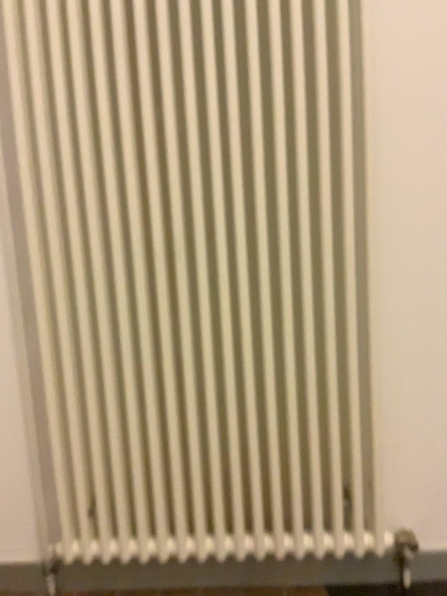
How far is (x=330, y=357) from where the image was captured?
1.27 m

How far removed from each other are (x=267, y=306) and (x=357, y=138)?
0.42m

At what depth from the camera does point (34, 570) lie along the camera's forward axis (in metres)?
1.49

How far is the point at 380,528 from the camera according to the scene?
1.39 m

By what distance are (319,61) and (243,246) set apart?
42 centimetres

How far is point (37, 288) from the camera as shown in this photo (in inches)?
53.8

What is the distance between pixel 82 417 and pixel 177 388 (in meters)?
0.24

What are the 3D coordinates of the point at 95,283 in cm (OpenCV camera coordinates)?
(-29, -3, 132)

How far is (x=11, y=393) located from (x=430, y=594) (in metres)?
1.12

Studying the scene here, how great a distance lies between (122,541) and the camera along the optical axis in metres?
1.42

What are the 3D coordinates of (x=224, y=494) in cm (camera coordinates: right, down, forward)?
(0, 49, 143)

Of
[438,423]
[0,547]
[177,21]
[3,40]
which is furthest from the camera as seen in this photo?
[0,547]

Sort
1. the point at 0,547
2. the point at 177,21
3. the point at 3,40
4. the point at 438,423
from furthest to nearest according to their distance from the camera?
the point at 0,547 > the point at 438,423 > the point at 3,40 > the point at 177,21

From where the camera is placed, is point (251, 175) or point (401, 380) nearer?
point (251, 175)

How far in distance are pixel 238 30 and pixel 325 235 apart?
0.47 meters

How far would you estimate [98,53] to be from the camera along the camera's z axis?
3.98 ft

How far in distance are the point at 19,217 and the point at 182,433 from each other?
646mm

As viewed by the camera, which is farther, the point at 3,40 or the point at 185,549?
the point at 185,549

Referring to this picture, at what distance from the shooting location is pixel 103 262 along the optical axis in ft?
4.39

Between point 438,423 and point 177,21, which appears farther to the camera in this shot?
point 438,423

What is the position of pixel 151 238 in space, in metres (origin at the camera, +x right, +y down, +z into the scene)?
(-0.16, -0.13, 1.29)

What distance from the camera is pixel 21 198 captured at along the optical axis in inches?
53.1

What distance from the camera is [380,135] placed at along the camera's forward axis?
50.4 inches
